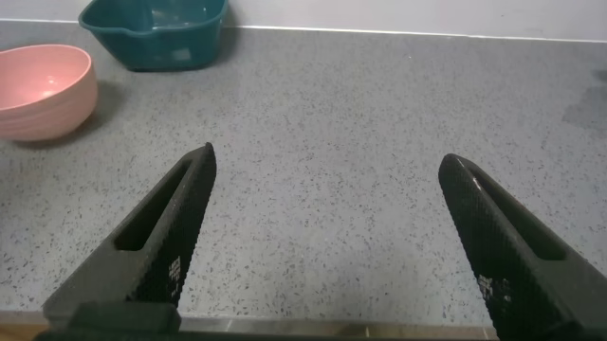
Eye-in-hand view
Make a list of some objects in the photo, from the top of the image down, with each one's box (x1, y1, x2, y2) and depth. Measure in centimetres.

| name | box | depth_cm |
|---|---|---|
| teal plastic container | [79, 0, 228, 71] | 42.2 |
| pink bowl | [0, 45, 98, 141] | 41.0 |

